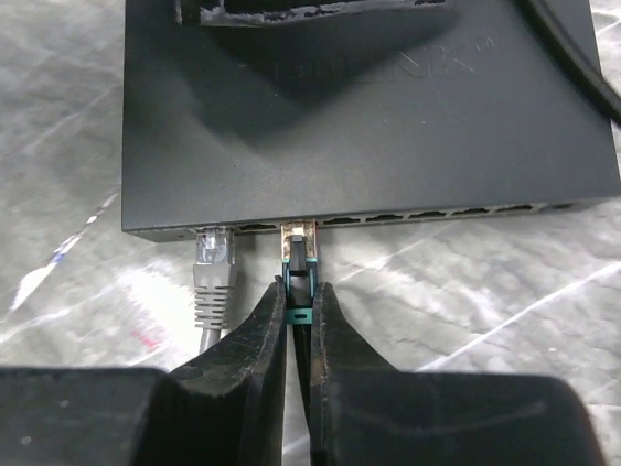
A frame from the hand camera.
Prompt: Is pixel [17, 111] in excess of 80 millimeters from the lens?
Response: yes

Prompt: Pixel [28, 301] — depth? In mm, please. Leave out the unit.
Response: 168

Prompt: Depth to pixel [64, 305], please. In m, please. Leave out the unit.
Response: 0.167

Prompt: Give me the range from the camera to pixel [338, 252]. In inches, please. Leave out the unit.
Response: 6.3

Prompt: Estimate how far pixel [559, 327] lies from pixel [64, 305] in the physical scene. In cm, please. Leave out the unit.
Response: 18.3

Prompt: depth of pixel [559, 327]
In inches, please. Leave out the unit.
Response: 5.9

